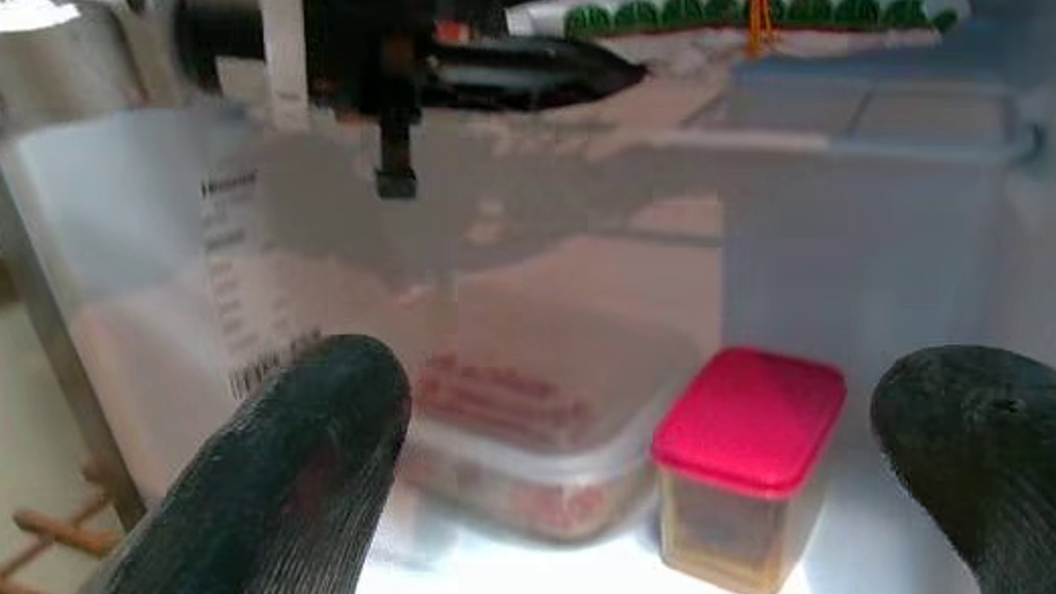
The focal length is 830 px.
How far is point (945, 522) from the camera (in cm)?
9.1
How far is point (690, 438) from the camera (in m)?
0.319
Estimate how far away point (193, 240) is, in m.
0.375
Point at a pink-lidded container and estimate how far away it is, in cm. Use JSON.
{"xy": [738, 447], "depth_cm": 31.4}
